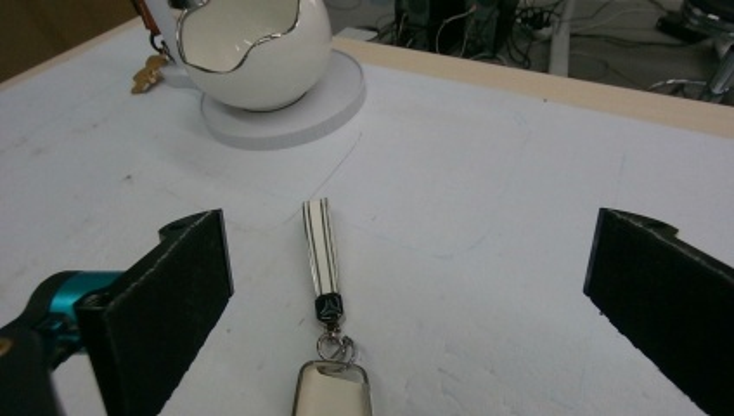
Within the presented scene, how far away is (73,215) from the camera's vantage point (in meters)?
0.306

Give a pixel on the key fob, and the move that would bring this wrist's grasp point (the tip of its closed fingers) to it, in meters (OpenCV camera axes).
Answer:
[333, 394], offset (-0.025, 0.085, 0.071)

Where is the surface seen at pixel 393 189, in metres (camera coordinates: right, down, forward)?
(0.020, -0.013, 0.289)

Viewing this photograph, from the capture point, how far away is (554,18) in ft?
5.745

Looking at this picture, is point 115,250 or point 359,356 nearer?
point 359,356

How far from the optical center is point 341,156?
32.0 cm

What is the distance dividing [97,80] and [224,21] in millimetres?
222

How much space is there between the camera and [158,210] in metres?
0.299

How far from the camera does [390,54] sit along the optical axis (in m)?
0.455

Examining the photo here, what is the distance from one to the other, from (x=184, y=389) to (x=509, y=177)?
25.5cm

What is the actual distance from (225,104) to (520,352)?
0.327 meters

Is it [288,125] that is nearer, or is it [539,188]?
[539,188]

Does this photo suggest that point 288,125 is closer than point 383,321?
No

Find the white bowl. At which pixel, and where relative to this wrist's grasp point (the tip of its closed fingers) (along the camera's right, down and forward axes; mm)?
(253, 47), offset (-94, -126, 169)

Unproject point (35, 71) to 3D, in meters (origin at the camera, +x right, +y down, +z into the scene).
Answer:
(-0.476, -0.194, 0.537)

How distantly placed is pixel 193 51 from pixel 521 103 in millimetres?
299

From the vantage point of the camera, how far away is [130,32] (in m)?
0.552

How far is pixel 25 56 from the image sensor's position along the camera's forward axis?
148.6 centimetres

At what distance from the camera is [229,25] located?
35.8 cm
